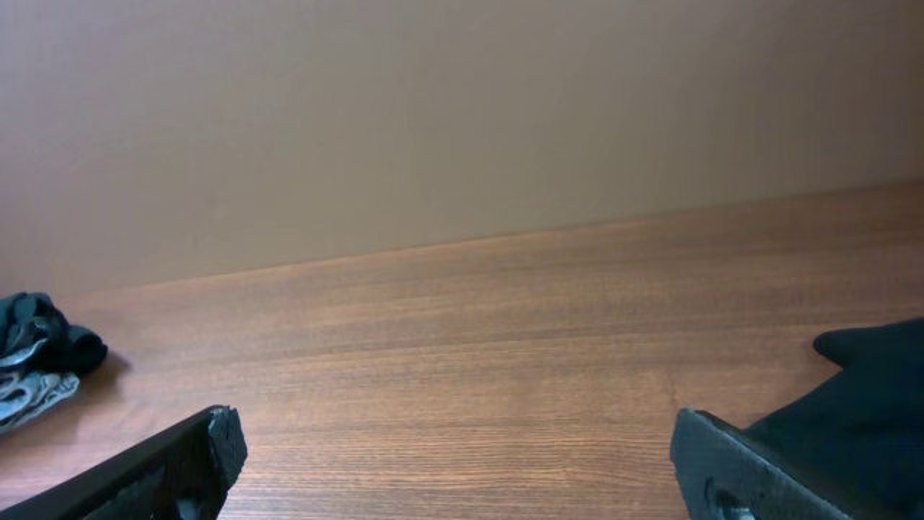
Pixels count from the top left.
Q1. How far must the arm move sideways so the gripper is aligned with the fabric @ column 848, row 431 in cm?
A1. 21.1 cm to the right

Q2. wrist camera vertical offset from the gripper's centerline to the fabric @ column 848, row 431
Use cm.
A2. 11.9 cm down

Q3. How far in the gripper's pointing direction does the fabric @ column 848, row 431 lie beyond the fingertips in cm?
A3. 12.0 cm

